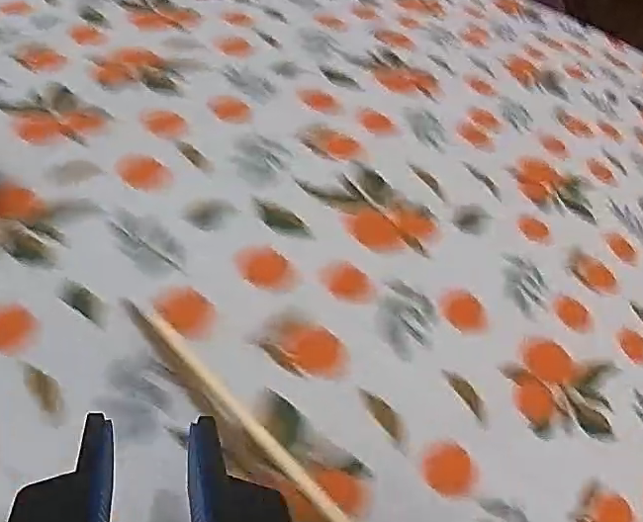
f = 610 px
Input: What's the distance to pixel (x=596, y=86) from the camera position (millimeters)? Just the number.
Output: 461
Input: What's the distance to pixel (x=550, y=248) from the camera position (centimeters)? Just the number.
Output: 30.3
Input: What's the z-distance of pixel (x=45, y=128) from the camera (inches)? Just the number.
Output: 11.1
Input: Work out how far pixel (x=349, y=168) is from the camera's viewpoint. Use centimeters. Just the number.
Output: 30.7
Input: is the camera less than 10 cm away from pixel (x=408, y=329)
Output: Nope
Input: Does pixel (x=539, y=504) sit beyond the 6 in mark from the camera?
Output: Yep
